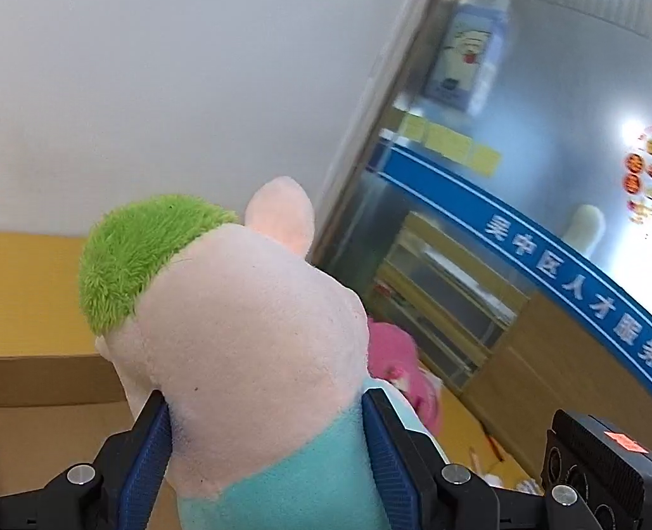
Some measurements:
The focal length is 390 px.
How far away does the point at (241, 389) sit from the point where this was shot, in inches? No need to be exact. I'd say 4 in.
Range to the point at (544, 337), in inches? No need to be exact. Close to 31 in.
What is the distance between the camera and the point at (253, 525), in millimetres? The camera is 86 mm from the point at (253, 525).
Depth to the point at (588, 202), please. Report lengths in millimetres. About 732 mm.
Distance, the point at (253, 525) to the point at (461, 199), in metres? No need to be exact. Straight line: 0.98 m.
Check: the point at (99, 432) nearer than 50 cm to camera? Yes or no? yes
